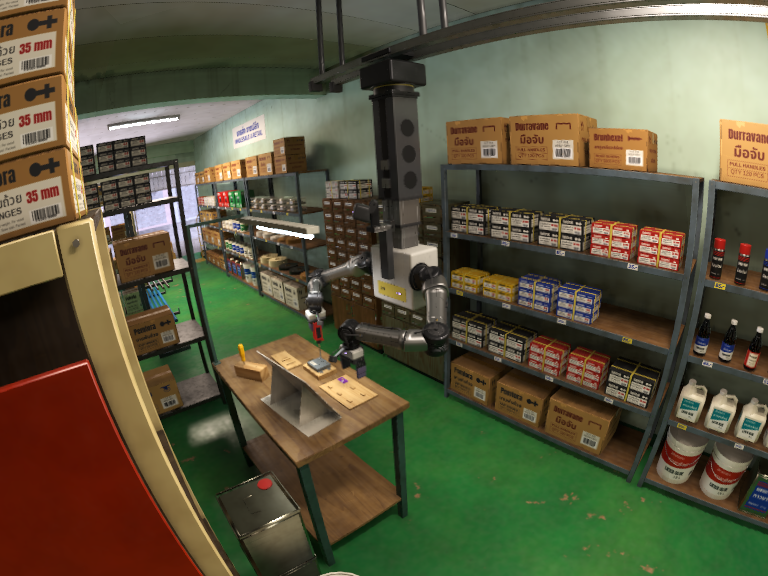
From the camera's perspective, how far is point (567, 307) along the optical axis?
2167 mm

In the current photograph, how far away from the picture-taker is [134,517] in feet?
1.13

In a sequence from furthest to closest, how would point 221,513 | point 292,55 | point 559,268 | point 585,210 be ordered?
point 292,55, point 559,268, point 585,210, point 221,513

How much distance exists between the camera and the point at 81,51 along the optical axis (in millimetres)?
1862

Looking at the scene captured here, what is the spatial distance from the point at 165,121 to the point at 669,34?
6961mm

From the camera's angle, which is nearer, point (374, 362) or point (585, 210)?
point (585, 210)

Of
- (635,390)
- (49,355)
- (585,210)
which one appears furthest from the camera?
(585,210)

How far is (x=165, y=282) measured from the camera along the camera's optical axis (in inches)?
151.67

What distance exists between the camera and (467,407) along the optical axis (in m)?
3.05

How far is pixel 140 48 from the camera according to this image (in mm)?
2223

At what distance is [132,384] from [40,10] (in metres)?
0.40

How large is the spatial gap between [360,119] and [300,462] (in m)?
3.43

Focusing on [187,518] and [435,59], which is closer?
[187,518]

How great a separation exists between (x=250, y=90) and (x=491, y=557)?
14.591ft

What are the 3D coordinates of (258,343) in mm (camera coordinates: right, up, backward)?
(-1489, -658, -4437)

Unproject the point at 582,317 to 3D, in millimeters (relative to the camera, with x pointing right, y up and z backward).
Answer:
(1173, -174, -2100)

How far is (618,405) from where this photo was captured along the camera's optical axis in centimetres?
198.6

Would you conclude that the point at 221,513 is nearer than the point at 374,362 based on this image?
Yes

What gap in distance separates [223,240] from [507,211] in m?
6.15

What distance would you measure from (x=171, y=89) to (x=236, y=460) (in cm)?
336.5

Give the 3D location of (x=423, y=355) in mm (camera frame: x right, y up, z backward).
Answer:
(355, -606, -3456)

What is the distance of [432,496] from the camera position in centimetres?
218.3

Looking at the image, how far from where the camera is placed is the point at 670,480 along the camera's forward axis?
1774 millimetres
